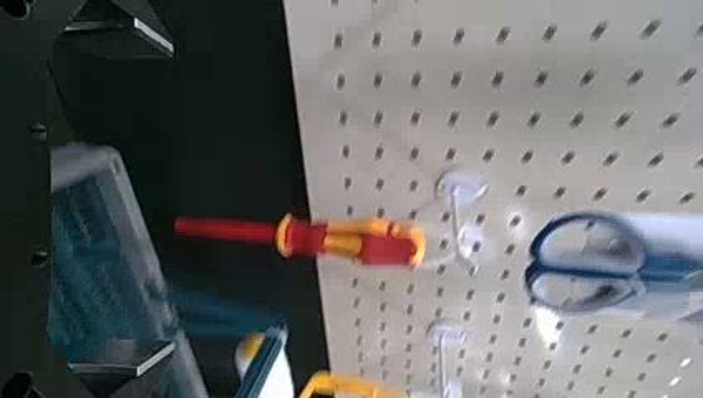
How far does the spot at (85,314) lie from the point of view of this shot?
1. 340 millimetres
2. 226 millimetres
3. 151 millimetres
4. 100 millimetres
1.
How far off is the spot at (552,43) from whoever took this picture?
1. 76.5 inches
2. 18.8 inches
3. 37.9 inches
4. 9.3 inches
4.
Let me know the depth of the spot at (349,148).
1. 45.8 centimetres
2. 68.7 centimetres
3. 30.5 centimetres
3.
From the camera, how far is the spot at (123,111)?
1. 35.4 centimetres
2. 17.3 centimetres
1.
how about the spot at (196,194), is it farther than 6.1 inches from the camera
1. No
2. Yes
2.
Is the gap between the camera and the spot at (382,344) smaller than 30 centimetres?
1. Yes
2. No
2.
